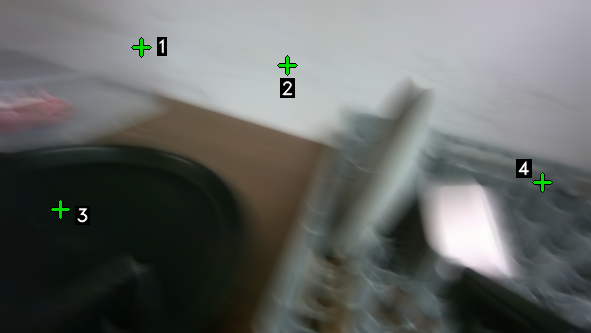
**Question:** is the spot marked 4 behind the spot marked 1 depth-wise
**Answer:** No

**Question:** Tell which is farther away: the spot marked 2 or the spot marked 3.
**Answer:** The spot marked 2

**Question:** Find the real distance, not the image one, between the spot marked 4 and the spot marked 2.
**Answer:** 48.9 cm

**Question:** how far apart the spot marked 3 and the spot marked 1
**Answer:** 48.6 cm

